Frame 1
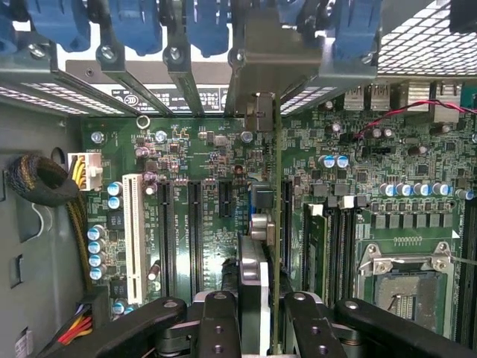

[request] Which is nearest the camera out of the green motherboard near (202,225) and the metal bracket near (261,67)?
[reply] The metal bracket
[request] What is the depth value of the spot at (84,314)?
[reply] 18.1 centimetres
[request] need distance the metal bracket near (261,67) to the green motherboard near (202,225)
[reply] 13.2 centimetres
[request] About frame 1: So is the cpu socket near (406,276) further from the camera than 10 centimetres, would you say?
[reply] Yes
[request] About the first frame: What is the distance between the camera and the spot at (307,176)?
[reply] 20.8 centimetres
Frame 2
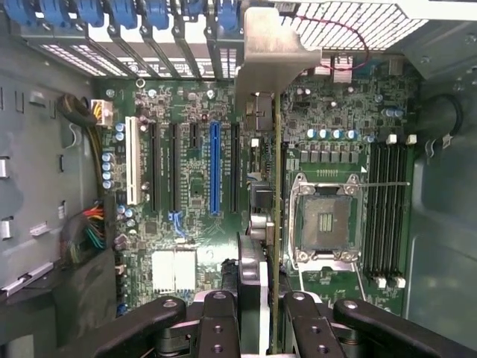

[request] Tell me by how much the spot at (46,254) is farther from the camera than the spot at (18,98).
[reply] 3.0 centimetres
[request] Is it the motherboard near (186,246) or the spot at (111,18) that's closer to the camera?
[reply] The spot at (111,18)
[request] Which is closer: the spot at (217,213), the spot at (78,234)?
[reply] The spot at (78,234)
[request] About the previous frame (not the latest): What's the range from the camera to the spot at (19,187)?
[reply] 13.3 centimetres
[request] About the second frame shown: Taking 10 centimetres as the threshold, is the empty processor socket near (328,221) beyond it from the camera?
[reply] Yes
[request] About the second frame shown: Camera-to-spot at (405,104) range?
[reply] 29.8 centimetres
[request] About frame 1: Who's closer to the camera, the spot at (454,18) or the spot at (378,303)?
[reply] The spot at (454,18)
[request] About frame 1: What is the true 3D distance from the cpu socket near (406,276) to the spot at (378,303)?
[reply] 2.9 centimetres
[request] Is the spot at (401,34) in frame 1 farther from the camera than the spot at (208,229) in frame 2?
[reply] No
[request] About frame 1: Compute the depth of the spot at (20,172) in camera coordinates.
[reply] 13.4 centimetres
